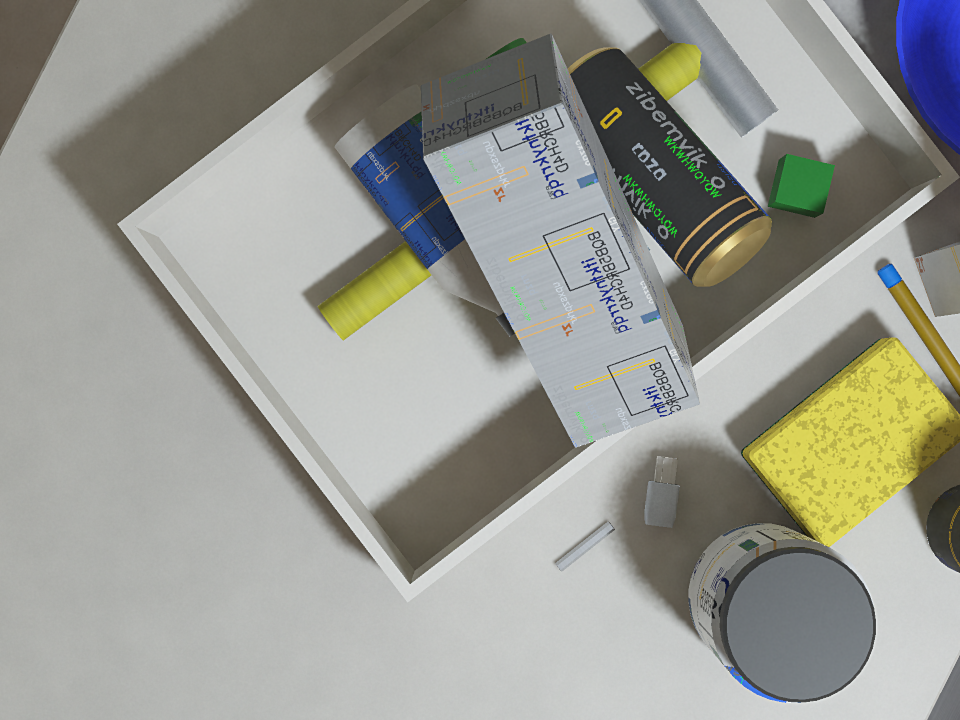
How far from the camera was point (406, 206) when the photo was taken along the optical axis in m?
0.99

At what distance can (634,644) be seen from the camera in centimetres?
106.8

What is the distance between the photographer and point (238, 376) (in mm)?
995

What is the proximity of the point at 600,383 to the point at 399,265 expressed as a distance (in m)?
0.16

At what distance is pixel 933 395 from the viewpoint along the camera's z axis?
1033mm

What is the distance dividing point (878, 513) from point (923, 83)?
0.821ft

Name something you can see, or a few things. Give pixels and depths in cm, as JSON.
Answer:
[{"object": "plug", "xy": [662, 494], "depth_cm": 105.6}, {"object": "can", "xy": [669, 172], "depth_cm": 94.7}]

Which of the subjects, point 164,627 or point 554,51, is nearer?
point 554,51

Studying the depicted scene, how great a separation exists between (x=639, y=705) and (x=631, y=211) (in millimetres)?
299

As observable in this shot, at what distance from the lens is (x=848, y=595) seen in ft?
3.07

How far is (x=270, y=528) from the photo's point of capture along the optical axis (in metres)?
1.07

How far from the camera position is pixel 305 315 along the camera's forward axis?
1068 millimetres

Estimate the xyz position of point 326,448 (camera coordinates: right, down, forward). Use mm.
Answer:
(-90, 52, 1067)

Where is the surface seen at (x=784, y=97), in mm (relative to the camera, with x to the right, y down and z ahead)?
(178, -154, 1069)

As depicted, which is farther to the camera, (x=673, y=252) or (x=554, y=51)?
(x=673, y=252)

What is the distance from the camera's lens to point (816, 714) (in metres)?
1.07

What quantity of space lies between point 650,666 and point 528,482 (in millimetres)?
129

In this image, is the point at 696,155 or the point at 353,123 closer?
the point at 696,155
